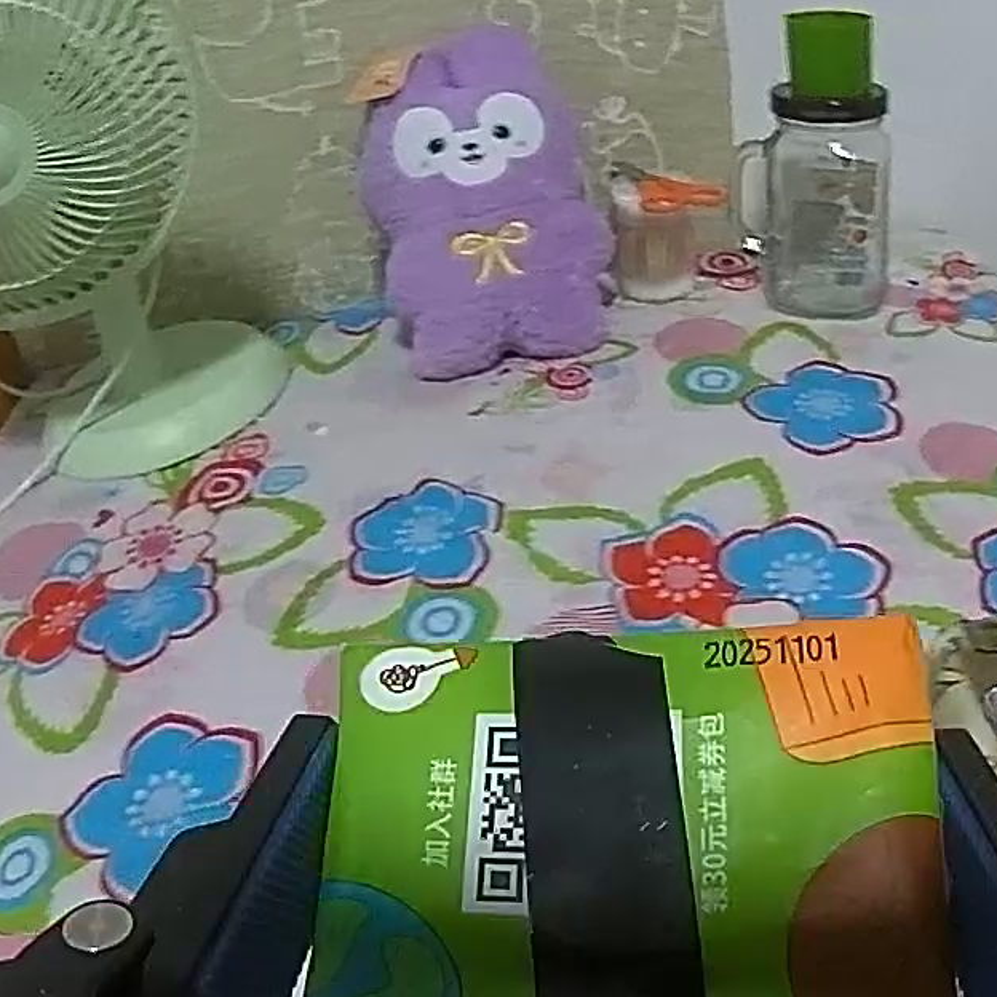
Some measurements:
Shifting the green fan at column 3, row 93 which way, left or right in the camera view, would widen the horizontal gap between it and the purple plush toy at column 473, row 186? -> Left.
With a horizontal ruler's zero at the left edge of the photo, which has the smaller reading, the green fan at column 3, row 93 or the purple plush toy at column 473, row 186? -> The green fan.
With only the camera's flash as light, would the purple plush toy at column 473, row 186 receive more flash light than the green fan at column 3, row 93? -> No.
